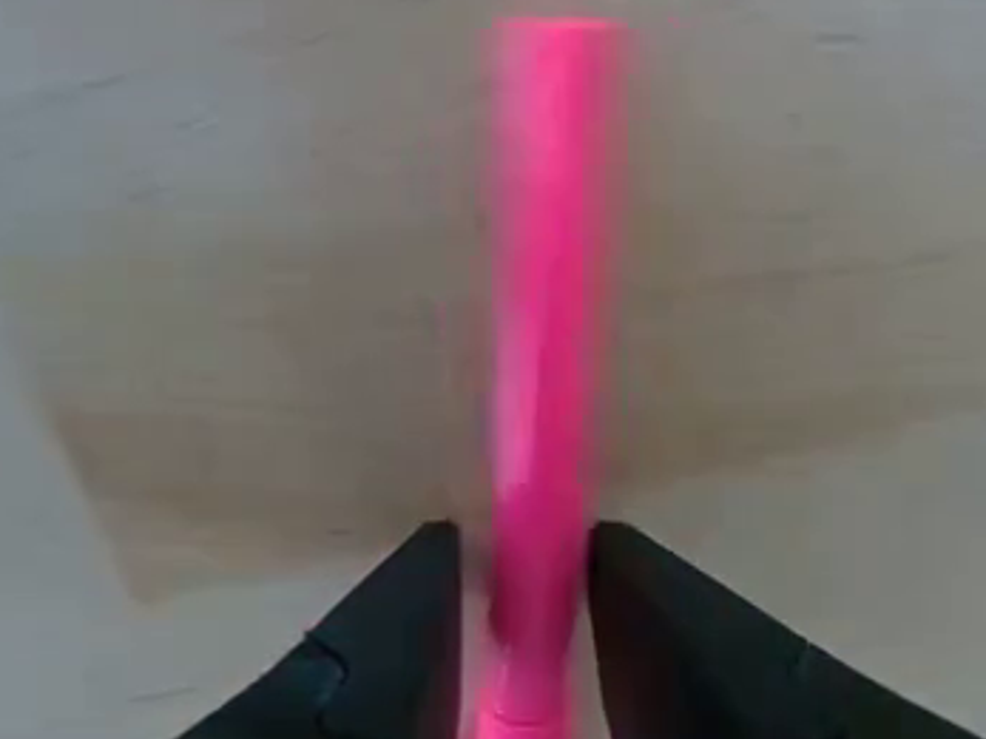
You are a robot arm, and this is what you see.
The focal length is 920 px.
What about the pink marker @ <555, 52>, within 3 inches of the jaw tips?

yes

